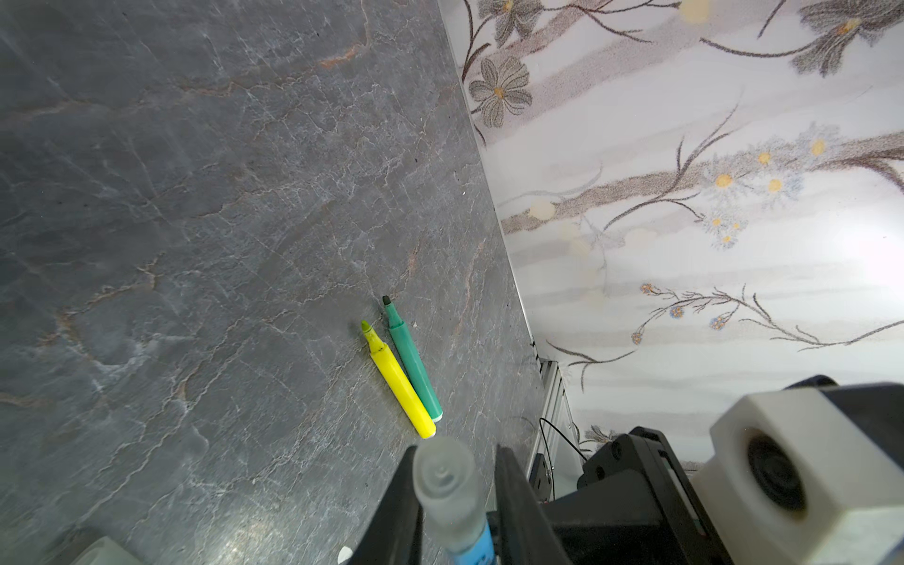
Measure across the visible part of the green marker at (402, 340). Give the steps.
Physical size ≈ 11.8 cm
Opposite edges: (384, 296), (436, 421)
Size in the image = √((436 − 384)² + (421 − 296)²) = 135 px
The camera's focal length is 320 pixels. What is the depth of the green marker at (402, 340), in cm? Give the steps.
Distance = focal length × physical size / size in the image = 320 × 11.8 / 135 = 28.0 cm
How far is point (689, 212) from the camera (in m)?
0.495
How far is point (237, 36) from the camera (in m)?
0.194
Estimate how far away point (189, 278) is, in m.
0.157
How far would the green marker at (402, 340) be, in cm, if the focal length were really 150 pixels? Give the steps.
Distance = focal length × physical size / size in the image = 150 × 11.8 / 135 = 13.1 cm
